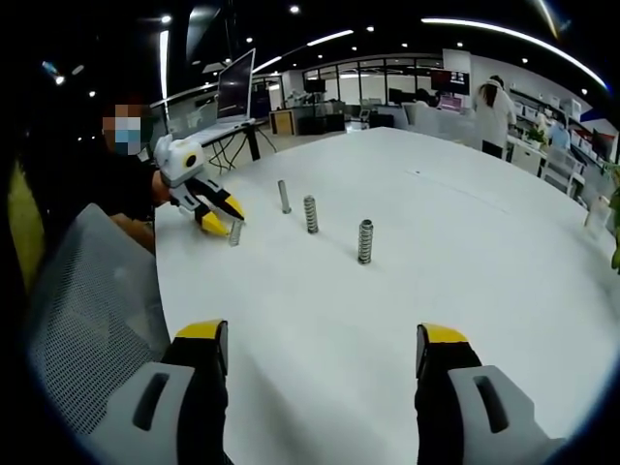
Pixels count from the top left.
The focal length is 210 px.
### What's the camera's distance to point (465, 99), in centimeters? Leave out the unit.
179.4

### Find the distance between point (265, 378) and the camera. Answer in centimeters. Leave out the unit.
14.7

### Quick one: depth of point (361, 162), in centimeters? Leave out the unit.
54.2

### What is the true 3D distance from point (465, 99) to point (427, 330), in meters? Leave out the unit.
3.267

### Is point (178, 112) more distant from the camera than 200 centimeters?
Yes.

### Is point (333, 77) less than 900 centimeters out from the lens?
Yes.

